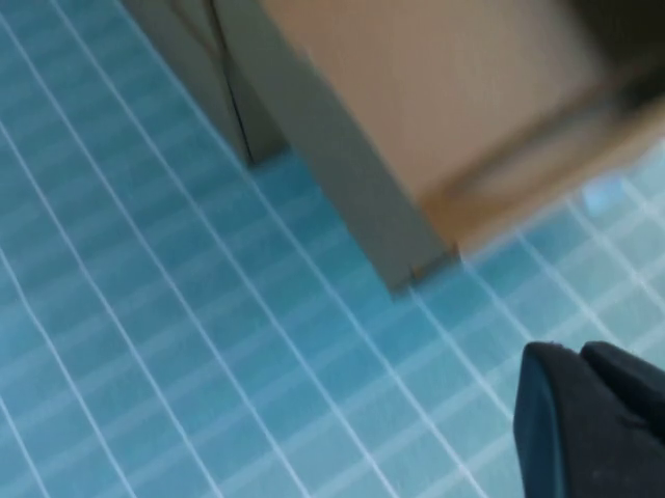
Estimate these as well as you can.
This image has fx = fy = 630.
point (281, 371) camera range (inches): 18.5
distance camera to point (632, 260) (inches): 18.9
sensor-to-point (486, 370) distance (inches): 18.1
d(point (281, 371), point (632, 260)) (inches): 10.9
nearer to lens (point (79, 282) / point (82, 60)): point (79, 282)
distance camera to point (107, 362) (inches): 18.9
